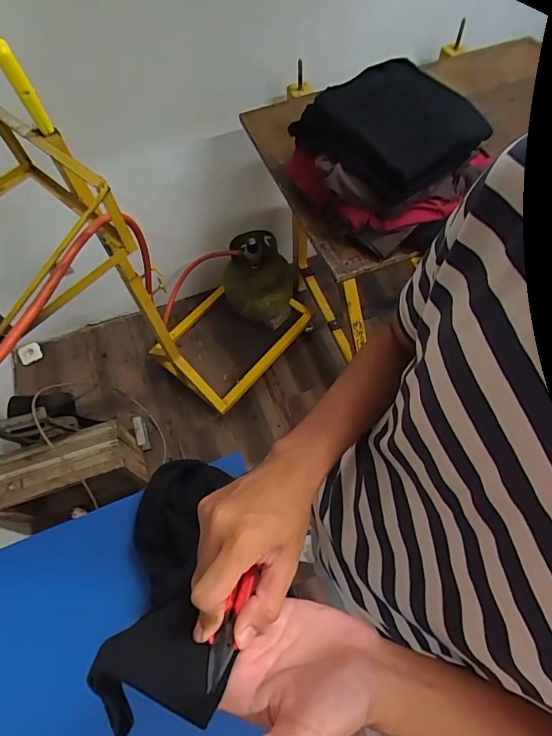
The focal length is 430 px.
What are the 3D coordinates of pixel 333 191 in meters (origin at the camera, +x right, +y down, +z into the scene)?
(0.112, -0.342, 0.830)

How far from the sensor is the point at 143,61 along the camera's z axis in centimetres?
90.0

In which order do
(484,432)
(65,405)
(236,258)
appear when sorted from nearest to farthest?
(484,432)
(65,405)
(236,258)

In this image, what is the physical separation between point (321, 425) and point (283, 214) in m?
1.426

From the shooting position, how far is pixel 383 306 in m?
1.544

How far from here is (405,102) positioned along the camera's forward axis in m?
0.824

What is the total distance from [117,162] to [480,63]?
3.630 ft

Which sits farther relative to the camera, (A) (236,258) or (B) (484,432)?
(A) (236,258)

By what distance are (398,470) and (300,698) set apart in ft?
0.625

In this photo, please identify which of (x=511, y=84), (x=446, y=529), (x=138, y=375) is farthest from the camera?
(x=138, y=375)

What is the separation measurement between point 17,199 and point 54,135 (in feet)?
2.055

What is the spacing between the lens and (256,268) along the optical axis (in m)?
1.519

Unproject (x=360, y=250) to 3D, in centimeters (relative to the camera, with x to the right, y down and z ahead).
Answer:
(17.6, -24.3, 88.7)

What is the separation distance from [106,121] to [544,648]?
140.3 centimetres

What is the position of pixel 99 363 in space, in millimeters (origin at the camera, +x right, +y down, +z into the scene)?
(-744, -21, 1806)

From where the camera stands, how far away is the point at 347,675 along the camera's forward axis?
0.844ft

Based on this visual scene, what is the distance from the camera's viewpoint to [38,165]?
35.63 inches

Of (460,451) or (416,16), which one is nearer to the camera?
(460,451)

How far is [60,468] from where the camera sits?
4.095ft

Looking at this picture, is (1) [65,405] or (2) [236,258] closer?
(1) [65,405]

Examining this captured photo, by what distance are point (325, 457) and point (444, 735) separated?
0.642ft

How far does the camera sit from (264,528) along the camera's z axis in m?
0.294

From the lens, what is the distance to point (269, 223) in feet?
5.549
